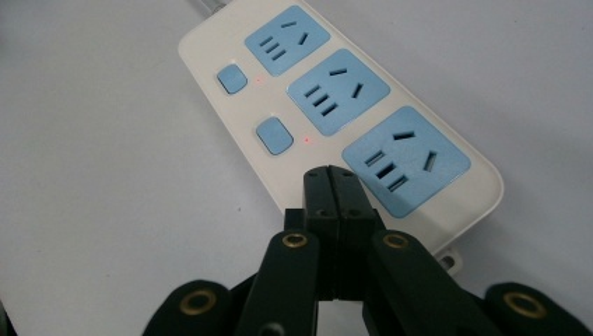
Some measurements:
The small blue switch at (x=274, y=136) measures 1.0 cm across.
